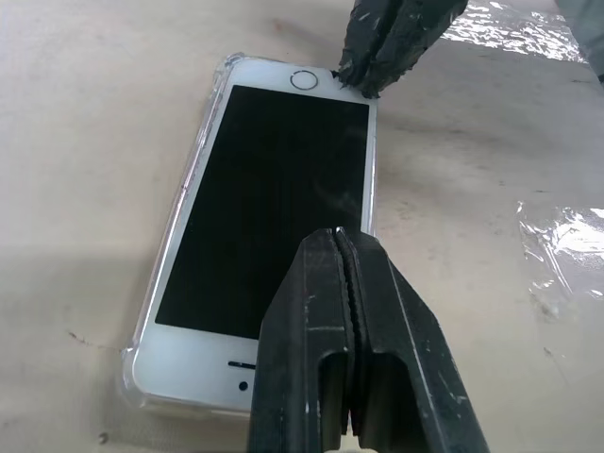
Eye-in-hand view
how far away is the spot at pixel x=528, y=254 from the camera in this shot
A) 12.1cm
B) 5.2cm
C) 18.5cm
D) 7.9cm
A

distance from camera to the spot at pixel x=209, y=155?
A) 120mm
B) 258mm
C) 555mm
A

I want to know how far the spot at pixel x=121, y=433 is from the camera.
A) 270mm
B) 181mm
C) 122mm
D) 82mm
D

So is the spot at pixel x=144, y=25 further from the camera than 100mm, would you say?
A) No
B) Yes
B

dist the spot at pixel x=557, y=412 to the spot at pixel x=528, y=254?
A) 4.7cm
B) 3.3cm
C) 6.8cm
A

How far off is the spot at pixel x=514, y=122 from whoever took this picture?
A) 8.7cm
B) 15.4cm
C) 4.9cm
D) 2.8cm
B

